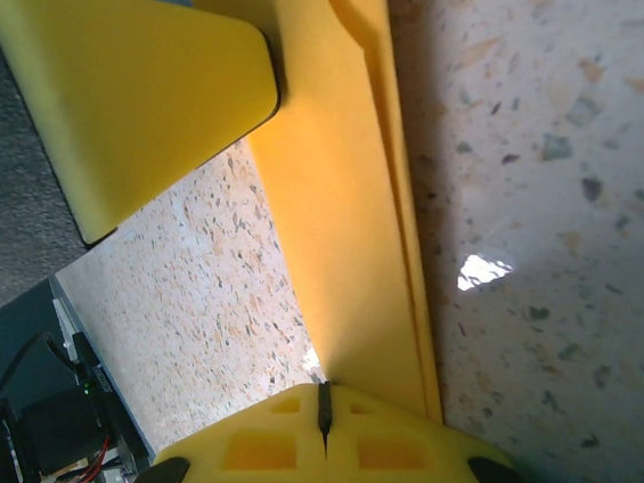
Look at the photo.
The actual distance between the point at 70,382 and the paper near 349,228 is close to 586 millimeters.
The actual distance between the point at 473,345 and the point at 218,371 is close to 112 millimeters.
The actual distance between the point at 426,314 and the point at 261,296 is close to 55 millimeters.
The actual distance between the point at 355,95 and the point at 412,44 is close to 10 millimeters.
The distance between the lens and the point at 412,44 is 58 millimeters.
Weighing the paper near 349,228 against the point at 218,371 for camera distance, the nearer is the paper near 349,228.
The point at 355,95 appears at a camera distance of 64 millimeters.
